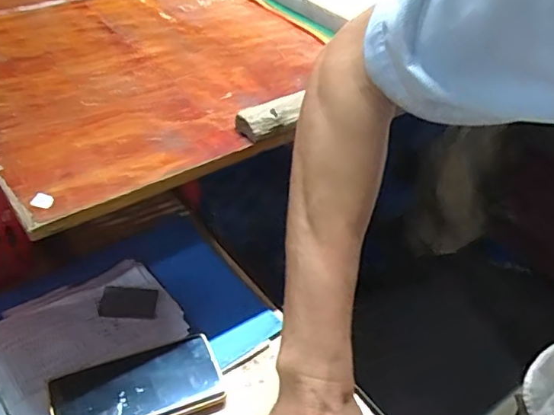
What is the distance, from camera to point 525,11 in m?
0.279

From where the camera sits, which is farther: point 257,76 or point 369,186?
point 257,76

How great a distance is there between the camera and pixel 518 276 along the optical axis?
1697 millimetres

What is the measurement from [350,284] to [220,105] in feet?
0.819

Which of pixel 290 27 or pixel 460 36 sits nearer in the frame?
pixel 460 36

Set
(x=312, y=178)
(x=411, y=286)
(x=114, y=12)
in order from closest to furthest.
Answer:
(x=312, y=178) < (x=114, y=12) < (x=411, y=286)

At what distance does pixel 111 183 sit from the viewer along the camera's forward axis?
43.7cm

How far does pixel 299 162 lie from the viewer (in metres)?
0.402

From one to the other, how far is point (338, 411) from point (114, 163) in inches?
10.92

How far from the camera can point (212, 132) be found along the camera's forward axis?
1.665 ft

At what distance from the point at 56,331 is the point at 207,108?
0.931ft

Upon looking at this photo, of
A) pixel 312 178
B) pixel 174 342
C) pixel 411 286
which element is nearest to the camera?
pixel 312 178

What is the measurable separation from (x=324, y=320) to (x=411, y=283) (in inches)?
55.00

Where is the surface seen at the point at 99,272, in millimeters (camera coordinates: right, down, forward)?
(-213, 78, 612)

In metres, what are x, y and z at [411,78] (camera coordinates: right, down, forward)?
(0.083, -0.080, 0.339)

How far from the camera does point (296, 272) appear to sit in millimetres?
391

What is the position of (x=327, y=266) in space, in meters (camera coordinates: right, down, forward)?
(0.036, 0.043, 0.387)

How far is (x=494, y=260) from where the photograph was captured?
5.640ft

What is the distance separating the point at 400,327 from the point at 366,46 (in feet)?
4.748

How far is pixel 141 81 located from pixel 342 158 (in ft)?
0.965

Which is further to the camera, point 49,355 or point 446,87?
point 49,355

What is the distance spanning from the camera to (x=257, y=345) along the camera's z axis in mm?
572

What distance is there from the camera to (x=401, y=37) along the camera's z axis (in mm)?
338
